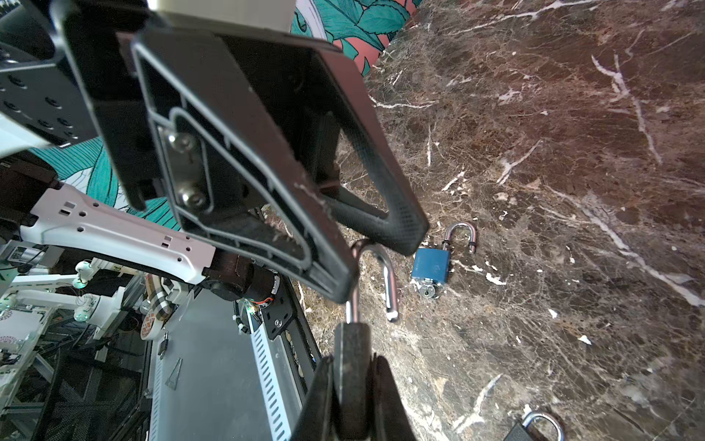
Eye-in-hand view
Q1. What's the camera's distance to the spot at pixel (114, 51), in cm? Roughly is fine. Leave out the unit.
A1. 7

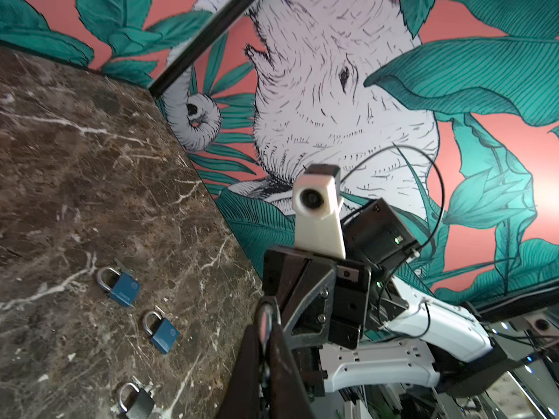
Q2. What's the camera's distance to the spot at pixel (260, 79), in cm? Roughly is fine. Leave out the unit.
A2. 67

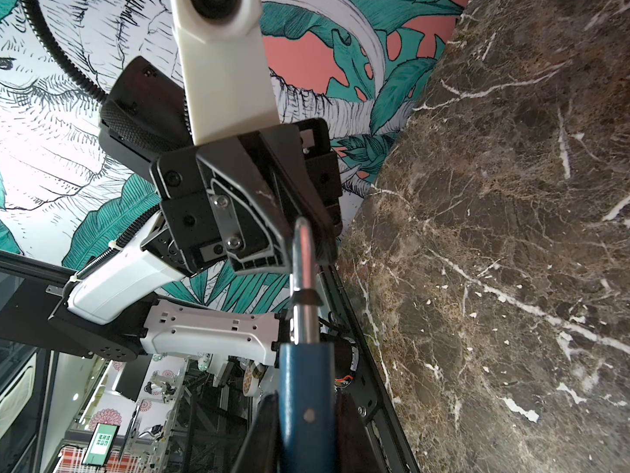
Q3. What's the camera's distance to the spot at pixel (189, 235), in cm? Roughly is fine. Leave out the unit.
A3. 16

